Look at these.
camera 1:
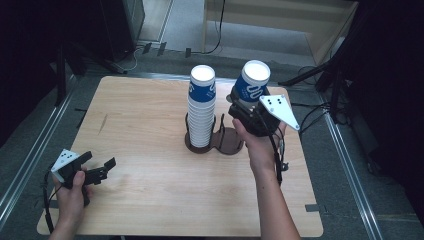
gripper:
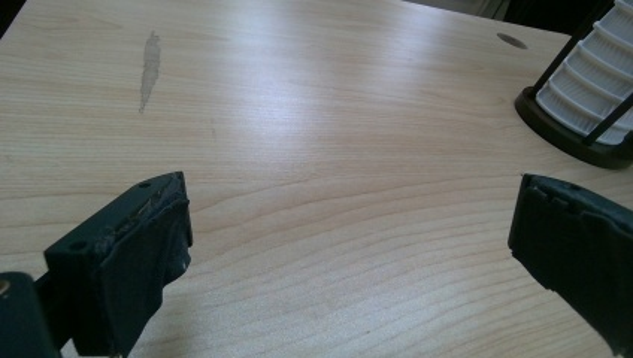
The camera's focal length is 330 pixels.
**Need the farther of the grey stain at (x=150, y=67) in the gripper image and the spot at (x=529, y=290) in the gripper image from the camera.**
The grey stain at (x=150, y=67) in the gripper image

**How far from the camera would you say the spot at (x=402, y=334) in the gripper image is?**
122 mm

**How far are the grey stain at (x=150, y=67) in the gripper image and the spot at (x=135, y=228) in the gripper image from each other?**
167 mm

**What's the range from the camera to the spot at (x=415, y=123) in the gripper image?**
234 mm

